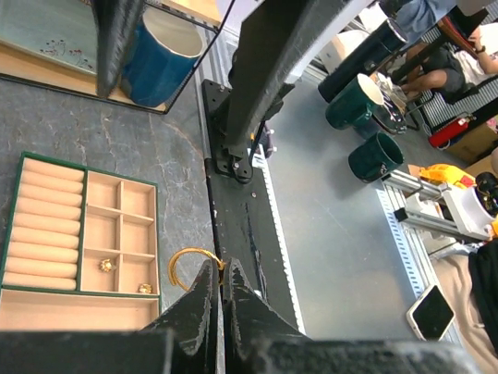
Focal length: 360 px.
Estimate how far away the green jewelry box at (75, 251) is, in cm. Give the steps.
Physical span ~ 15.3 cm
Endpoints: (7, 240), (157, 265)
Span in pixels = sqrt((157 - 7)**2 + (265 - 240)**2) = 152 px
Depth = focal length * physical span / span in pixels = 360 * 15.3 / 152 = 36.2 cm
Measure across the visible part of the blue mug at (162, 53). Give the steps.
Physical span ~ 12.7 cm
Endpoints: (137, 103), (180, 18)
Span in pixels = sqrt((180 - 137)**2 + (103 - 18)**2) = 95 px
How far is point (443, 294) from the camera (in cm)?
77.6
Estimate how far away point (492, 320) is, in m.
0.937
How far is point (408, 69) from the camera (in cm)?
344.7
